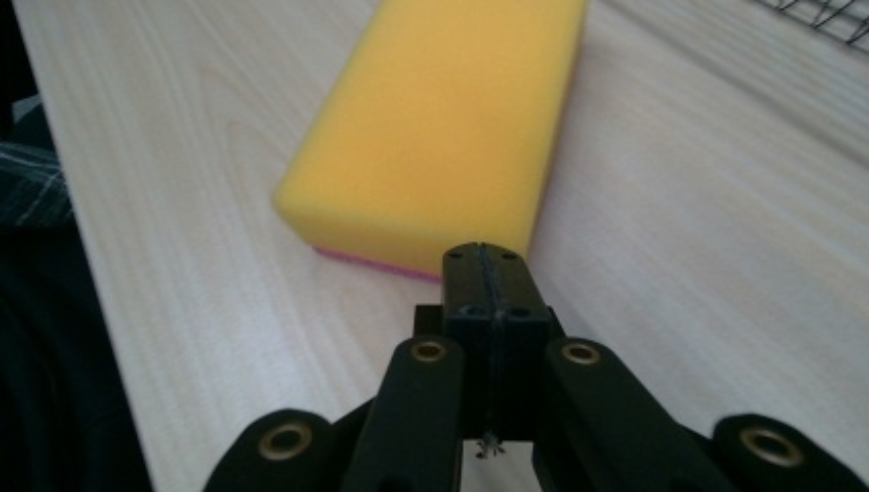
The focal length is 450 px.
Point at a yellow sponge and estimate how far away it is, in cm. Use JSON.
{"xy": [415, 179], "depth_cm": 11.9}
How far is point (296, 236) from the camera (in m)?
0.152
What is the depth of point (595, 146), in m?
0.149
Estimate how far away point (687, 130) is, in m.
0.146
